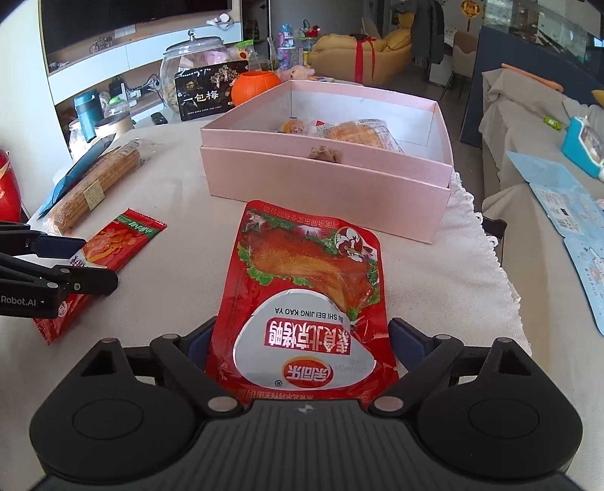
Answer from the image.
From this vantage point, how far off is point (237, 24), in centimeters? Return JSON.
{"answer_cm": 179.3}

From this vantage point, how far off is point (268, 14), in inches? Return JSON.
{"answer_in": 79.8}

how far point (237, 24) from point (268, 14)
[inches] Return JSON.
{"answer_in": 19.5}

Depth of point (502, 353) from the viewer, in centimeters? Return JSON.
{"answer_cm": 6.9}

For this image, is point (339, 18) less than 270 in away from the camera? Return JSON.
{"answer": true}

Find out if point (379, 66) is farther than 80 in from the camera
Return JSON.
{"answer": false}

